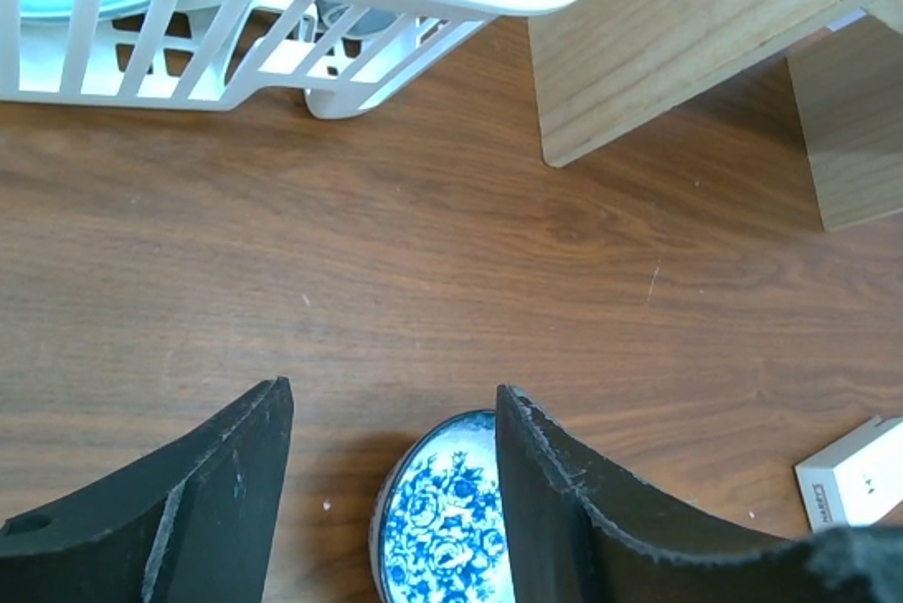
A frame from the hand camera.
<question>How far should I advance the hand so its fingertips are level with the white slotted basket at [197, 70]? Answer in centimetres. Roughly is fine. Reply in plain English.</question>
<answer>Measured along the approach axis, the fingertips are short of the white slotted basket at [197, 70] by 16 centimeters.</answer>
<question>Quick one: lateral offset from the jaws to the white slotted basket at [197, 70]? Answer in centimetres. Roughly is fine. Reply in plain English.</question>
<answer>Compared with the fingertips, the white slotted basket at [197, 70] sits off to the side by 8 centimeters left.</answer>
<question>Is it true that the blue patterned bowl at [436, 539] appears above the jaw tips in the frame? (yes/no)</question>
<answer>No.</answer>
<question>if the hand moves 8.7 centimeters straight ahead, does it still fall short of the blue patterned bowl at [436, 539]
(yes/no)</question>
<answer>no</answer>
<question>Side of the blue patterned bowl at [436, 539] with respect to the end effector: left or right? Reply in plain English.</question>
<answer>The lateral correction needed for the blue patterned bowl at [436, 539] is to the right.</answer>
